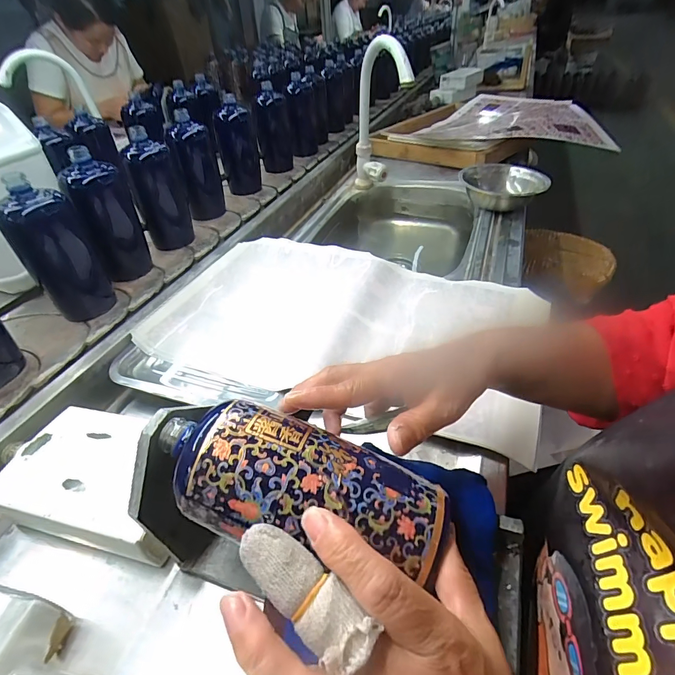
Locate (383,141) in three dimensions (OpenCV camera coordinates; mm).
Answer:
(129, -548, 1092)

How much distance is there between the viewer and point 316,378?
0.986 feet

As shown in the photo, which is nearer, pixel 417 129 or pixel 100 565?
pixel 100 565

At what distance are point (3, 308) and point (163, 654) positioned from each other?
554mm

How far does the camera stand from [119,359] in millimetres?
484

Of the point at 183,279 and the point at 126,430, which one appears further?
the point at 183,279

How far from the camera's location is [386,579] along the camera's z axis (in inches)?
6.29

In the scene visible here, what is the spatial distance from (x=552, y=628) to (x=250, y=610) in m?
0.210

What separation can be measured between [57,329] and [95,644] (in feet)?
1.350

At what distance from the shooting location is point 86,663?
0.275 m

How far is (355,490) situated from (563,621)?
0.151m

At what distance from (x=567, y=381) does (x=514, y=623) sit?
0.582 ft

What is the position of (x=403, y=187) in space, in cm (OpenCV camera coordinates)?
(15.8, -36.2, 94.0)

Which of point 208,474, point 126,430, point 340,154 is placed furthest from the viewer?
point 340,154

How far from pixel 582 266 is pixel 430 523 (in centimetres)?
103.6

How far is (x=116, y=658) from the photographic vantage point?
27.7 cm

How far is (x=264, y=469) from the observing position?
8.87 inches

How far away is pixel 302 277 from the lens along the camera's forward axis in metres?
0.627

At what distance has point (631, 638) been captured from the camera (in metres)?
0.185

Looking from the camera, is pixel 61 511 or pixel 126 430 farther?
pixel 126 430

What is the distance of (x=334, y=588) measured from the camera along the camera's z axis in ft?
0.529

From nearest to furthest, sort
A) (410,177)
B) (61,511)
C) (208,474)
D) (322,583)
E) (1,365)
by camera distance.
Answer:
(322,583)
(208,474)
(61,511)
(1,365)
(410,177)

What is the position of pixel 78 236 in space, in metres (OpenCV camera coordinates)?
(-0.361, -0.141, 0.543)
